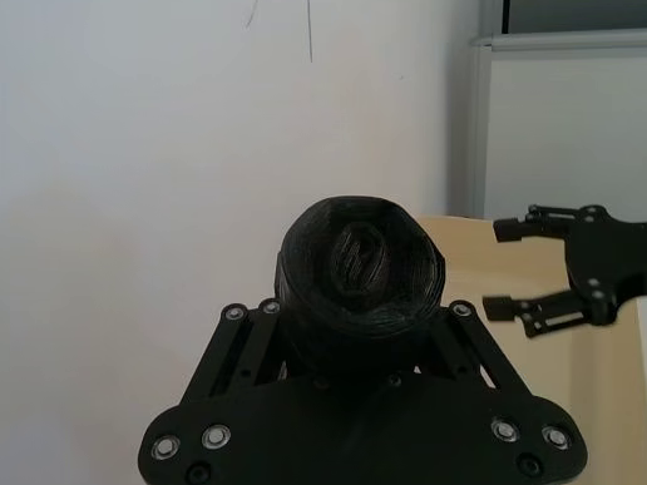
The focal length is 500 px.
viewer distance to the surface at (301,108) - 41.3 cm
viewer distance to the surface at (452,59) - 84.8 cm
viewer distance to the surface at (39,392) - 21.6 cm
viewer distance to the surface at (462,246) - 59.5 cm
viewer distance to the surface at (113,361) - 25.4 cm
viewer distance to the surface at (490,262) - 58.5 cm
